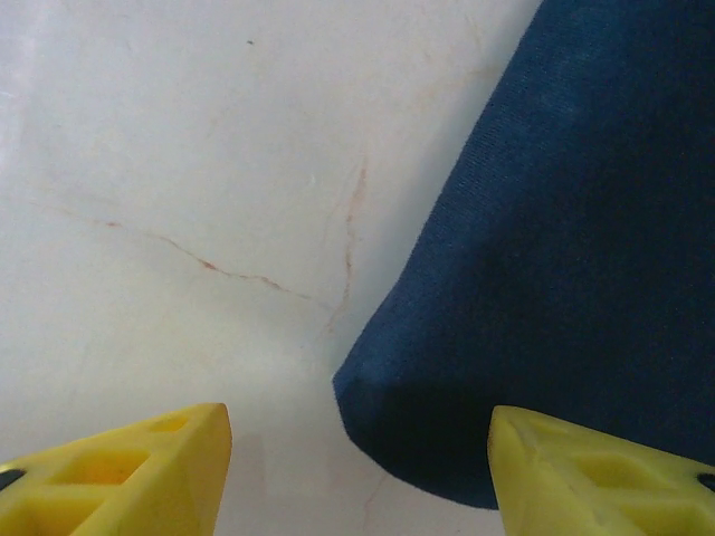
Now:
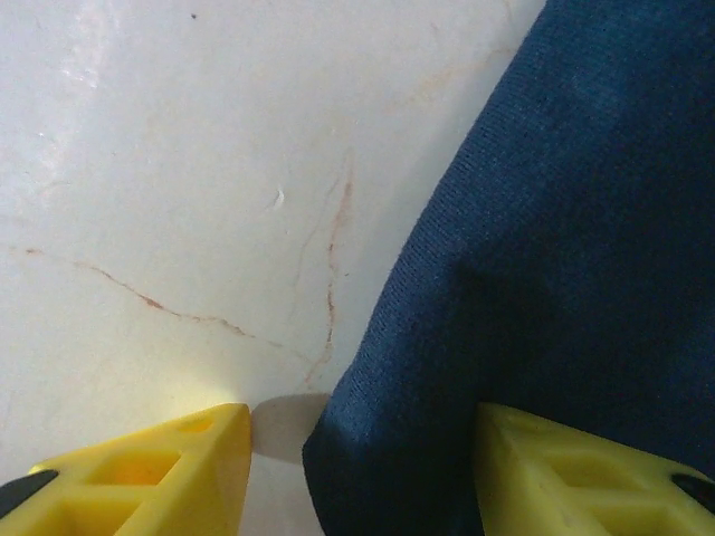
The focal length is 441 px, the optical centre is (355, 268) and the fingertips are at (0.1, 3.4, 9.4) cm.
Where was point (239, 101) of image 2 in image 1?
[283, 105]
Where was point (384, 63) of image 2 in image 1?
[390, 79]
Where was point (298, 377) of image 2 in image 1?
[322, 323]
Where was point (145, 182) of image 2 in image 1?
[208, 167]
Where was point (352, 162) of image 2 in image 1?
[366, 153]
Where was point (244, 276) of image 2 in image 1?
[282, 241]
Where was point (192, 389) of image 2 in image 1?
[236, 337]
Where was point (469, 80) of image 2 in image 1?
[452, 94]
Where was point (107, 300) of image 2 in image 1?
[171, 265]
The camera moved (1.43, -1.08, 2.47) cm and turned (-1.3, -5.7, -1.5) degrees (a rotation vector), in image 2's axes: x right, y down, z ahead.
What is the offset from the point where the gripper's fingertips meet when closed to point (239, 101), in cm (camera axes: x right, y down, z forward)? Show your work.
Match in image 1: (283, 105)
Lens distortion: small
With the camera's turn undone = (283, 105) rotated by (1.3, 5.7, 1.5) degrees = (331, 94)
Disparity in x = 331 - 239 = 92 px
Pixels from centre = 331 - 355 = -24 px
Depth = (focal length * move right - pixels from centre * move ahead) / disparity = (441 * 1.43 - (-24) * 2.47) / 92 = (630.63 - (-59.28)) / 92 = 689.91 / 92 = 7.5 cm
Right of the camera = (x - centre x) * depth / focal length = (239 - 355) * 7.5 / 441 = -2.0 cm
Down from the camera = (y - centre y) * depth / focal length = (101 - 268) * 7.5 / 441 = -2.8 cm
Offset = (right, down, depth) - fingertips = (-2.0, -2.8, 7.5) - (0.1, 3.4, 9.4) = (-2.1, -6.2, -1.9) cm
Would closing now pinch that exact spot? no
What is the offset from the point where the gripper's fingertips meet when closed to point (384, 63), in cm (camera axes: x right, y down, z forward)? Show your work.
Match in image 1: (390, 79)
Lens distortion: small
With the camera's turn undone = (390, 79) rotated by (1.3, 5.7, 1.5) degrees = (440, 66)
Disparity in x = 440 - 384 = 56 px
Pixels from centre = 440 - 355 = 85 px
Depth = (focal length * move right - pixels from centre * move ahead) / disparity = (441 * 1.43 - 85 * 2.47) / 56 = (630.63 - 209.95) / 56 = 420.68 / 56 = 7.5 cm
Right of the camera = (x - centre x) * depth / focal length = (384 - 355) * 7.5 / 441 = 0.5 cm
Down from the camera = (y - centre y) * depth / focal length = (63 - 268) * 7.5 / 441 = -3.5 cm
Offset = (right, down, depth) - fingertips = (0.5, -3.5, 7.5) - (0.1, 3.4, 9.4) = (0.4, -6.9, -1.9) cm
Would closing now pinch that exact spot? no
